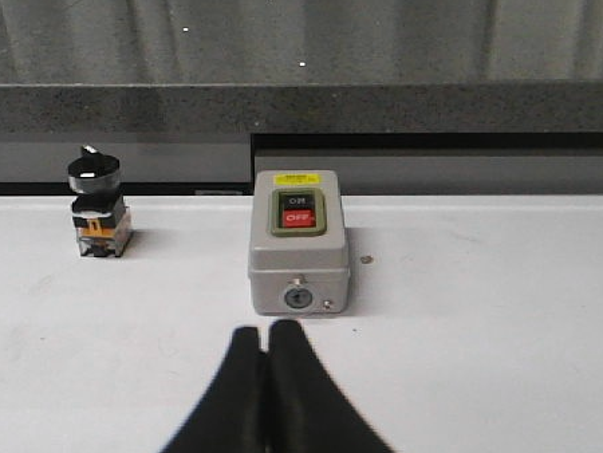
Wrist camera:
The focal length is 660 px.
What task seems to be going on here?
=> The gripper seems to be facing a switch box, perhaps to press one of its buttons or pick it up.
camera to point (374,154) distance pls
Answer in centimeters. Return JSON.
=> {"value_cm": 51.7}
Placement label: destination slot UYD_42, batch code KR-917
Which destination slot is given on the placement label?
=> UYD_42
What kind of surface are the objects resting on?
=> A plain white, flat surface.
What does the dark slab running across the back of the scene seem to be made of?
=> It looks like speckled dark stone, such as granite.
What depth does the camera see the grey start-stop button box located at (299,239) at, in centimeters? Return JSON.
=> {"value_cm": 38.3}
